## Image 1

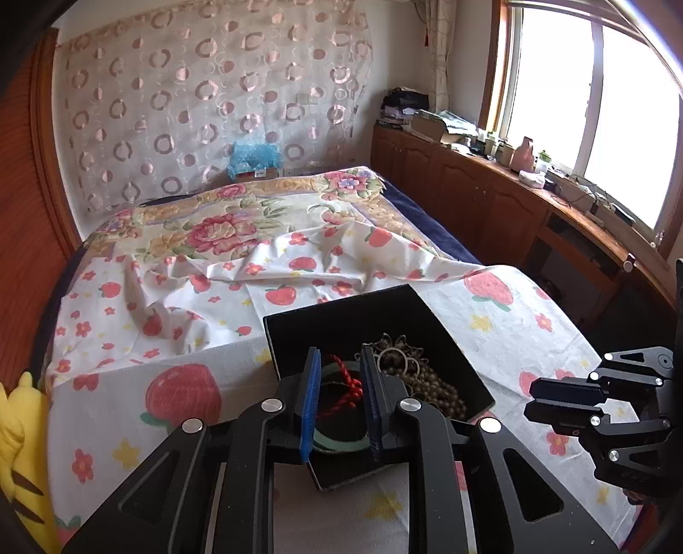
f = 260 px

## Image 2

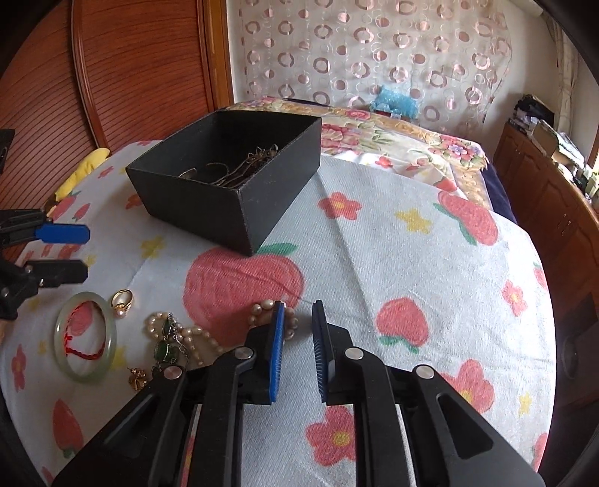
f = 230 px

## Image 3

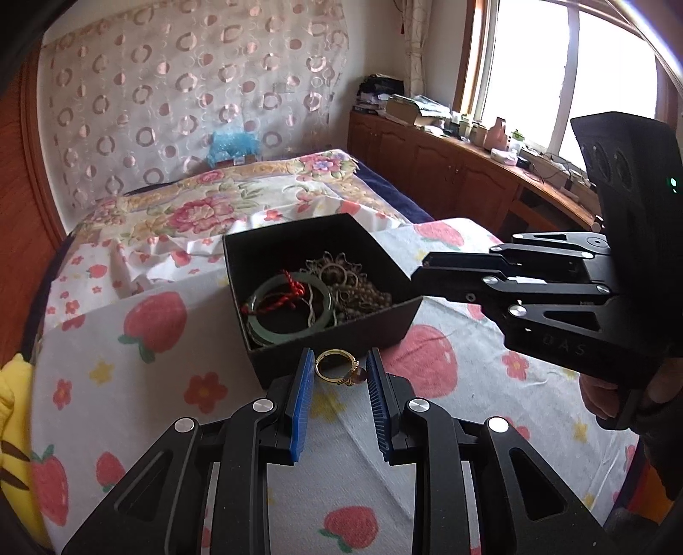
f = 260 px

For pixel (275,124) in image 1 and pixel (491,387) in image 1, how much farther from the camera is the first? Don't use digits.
one hundred thirty-five centimetres
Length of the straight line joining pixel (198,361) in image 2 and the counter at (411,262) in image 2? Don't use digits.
fifteen centimetres
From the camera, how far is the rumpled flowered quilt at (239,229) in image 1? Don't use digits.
eighty-eight centimetres
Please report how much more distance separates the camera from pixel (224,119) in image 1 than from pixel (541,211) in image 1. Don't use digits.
forty-five centimetres
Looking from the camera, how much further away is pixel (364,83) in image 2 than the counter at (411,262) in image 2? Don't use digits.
one hundred twenty-nine centimetres
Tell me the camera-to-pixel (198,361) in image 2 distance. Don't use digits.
eleven centimetres
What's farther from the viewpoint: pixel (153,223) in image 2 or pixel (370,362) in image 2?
pixel (153,223) in image 2
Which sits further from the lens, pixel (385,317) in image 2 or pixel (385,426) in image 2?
pixel (385,317) in image 2
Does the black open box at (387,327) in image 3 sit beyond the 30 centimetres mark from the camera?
no
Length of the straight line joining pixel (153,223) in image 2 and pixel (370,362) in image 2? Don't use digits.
twenty-one centimetres
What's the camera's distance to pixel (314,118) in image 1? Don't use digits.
one hundred sixty-one centimetres
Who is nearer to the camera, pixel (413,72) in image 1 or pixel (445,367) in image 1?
pixel (445,367) in image 1
